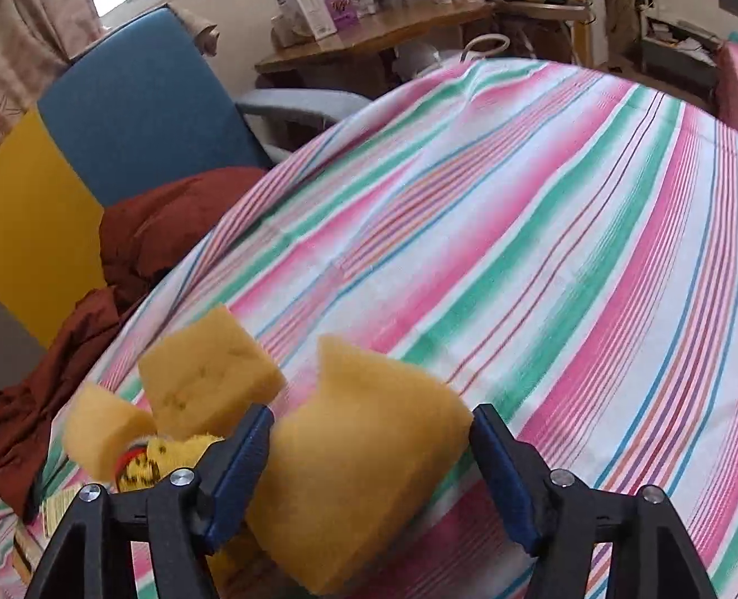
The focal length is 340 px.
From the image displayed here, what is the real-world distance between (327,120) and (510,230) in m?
0.333

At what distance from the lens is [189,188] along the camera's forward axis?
1.369 ft

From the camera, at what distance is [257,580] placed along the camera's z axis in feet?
0.349

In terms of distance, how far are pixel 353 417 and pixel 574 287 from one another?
11.9cm

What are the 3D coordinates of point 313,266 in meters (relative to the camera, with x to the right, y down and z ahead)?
(-0.034, -0.020, 0.208)

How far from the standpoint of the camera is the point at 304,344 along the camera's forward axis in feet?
0.575

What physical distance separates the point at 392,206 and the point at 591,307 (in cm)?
13.3

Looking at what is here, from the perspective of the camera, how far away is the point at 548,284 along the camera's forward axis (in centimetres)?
14.8

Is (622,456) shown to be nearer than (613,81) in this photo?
Yes

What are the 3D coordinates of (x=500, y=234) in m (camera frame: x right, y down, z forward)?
(0.072, -0.036, 0.175)

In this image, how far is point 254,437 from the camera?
0.307ft

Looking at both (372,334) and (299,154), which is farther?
(299,154)

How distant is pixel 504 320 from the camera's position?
5.75 inches

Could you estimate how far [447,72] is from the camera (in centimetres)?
32.3

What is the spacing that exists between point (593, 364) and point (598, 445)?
0.034 metres

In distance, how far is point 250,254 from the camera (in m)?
0.238

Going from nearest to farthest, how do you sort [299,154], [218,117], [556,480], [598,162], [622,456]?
[556,480] → [622,456] → [598,162] → [299,154] → [218,117]

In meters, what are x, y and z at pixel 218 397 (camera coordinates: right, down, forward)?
(-0.069, 0.044, 0.143)

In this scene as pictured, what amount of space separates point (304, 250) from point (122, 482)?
17.1cm

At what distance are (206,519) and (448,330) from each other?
124mm

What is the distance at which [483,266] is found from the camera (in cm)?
16.7

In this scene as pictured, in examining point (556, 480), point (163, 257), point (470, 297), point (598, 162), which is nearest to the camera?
point (556, 480)

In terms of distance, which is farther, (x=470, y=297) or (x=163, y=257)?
(x=163, y=257)
